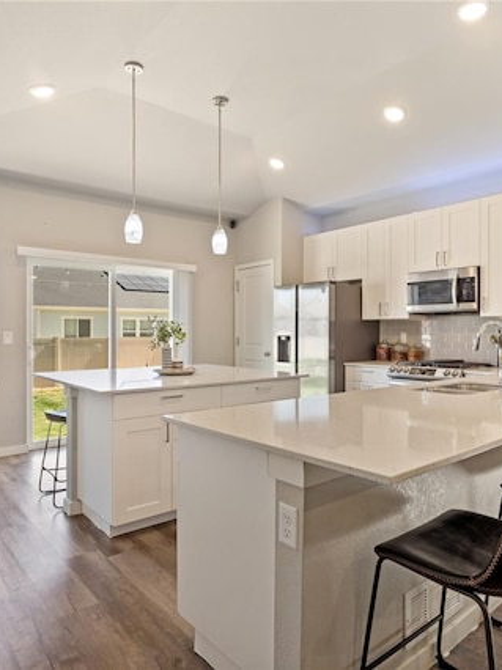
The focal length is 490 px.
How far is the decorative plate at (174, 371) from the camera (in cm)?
361.7
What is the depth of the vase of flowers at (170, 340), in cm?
367.4
